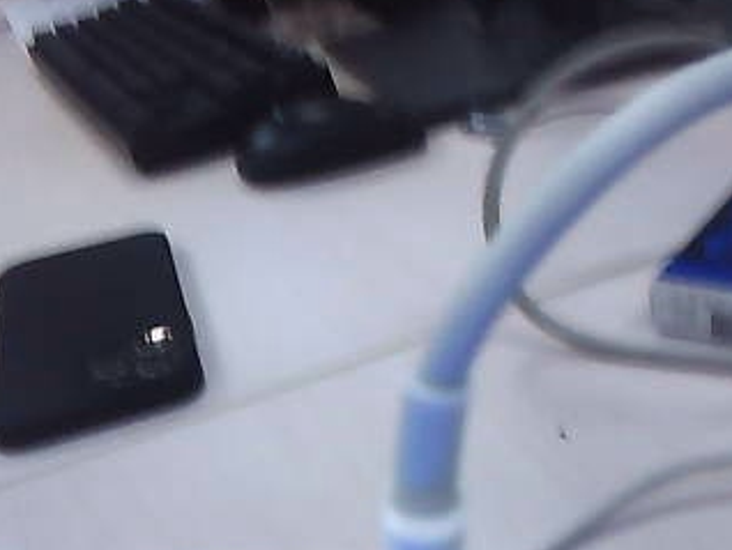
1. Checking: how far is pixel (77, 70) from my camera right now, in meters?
0.801 m.
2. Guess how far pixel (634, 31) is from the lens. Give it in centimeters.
72.8 cm.
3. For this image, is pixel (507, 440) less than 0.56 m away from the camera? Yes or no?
Yes.
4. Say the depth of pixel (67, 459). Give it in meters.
0.398 m.
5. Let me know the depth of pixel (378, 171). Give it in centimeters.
61.4 cm.
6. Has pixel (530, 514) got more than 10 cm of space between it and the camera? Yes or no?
Yes.
